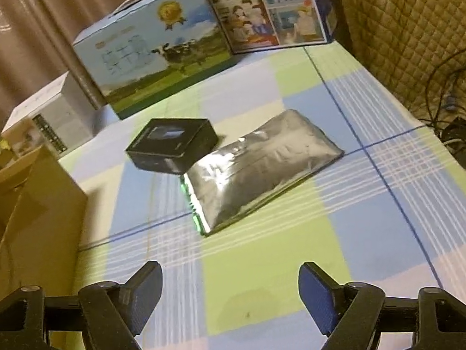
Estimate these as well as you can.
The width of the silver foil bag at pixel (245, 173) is 8.1cm.
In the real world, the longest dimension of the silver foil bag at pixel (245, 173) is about 18.4cm.
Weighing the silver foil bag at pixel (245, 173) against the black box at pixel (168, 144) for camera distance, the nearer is the silver foil bag.
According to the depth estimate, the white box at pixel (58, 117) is 66.8cm from the camera.
